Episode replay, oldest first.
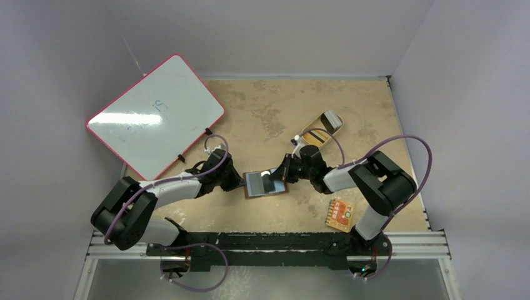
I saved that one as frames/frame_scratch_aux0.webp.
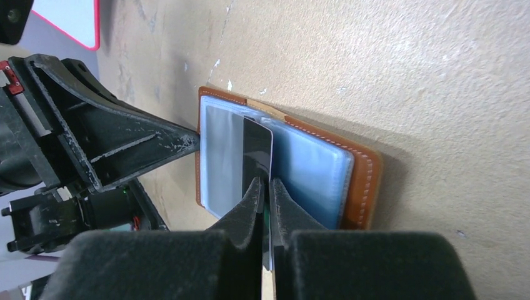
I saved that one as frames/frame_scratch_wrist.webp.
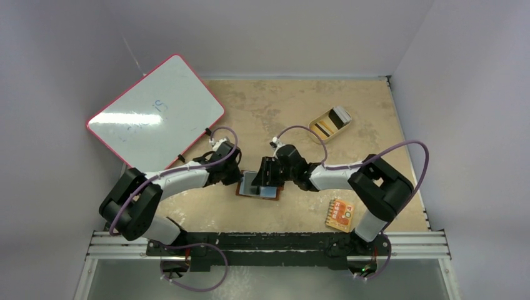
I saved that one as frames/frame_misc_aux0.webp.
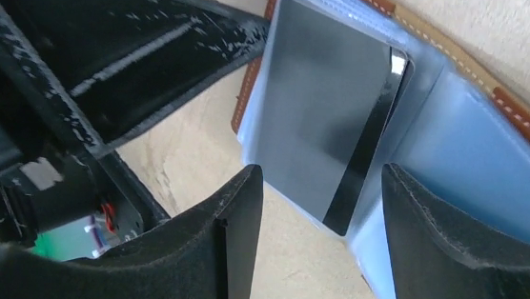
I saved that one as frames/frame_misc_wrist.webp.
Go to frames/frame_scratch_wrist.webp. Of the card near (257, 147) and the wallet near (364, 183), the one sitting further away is the card.
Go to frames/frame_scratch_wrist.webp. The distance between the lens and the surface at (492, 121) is 8.1 centimeters.
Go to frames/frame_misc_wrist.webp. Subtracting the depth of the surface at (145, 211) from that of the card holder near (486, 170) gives -24.2 centimeters.
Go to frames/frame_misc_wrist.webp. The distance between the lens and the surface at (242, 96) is 21.5 centimeters.
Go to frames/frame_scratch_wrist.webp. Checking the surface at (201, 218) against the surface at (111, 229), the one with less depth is the surface at (201, 218).
